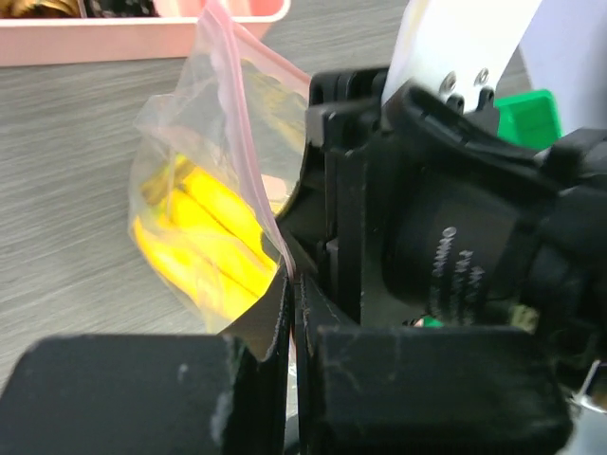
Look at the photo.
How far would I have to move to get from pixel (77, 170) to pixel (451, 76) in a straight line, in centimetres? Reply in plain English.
A string stretched from pixel (77, 170) to pixel (451, 76) would measure 35.4 centimetres.
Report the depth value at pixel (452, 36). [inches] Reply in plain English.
Pixel (452, 36) appears at a camera distance of 4.3 inches.
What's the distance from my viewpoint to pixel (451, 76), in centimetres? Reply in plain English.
Pixel (451, 76) appears at a camera distance of 11.5 centimetres.
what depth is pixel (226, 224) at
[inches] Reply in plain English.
Along the camera's viewing axis, pixel (226, 224) is 14.4 inches out.
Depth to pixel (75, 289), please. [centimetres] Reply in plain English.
In this image, the depth of pixel (75, 289) is roughly 34.4 centimetres.
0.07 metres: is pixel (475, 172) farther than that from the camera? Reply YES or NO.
YES
